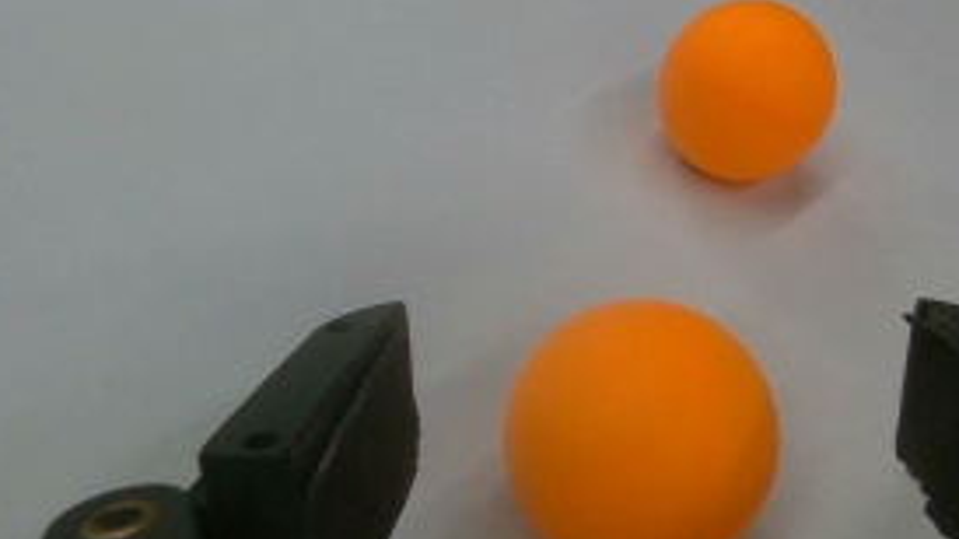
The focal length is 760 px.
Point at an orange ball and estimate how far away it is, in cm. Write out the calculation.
Pixel: (642, 435)
Opposite edges: (505, 441), (775, 441)
Apparent span = 775 - 505 = 270 px
True span ~ 3.6 cm
Depth = focal length * true span / apparent span = 760 * 3.6 / 270 = 10.1 cm
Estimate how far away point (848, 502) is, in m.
0.13
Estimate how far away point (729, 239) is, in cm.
17.0
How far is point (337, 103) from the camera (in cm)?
18.4
